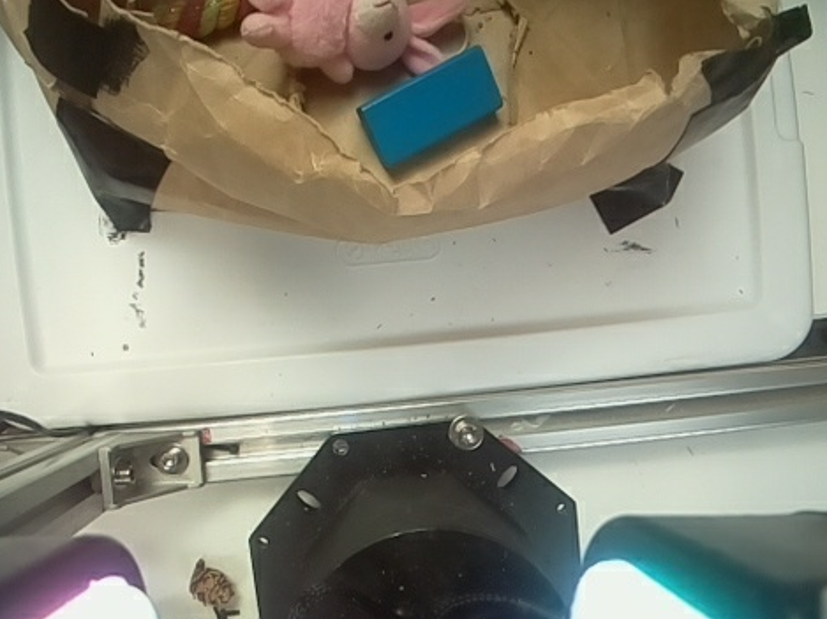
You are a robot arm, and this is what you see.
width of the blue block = 3.1 cm
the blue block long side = 6.6 cm
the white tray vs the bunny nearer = the bunny
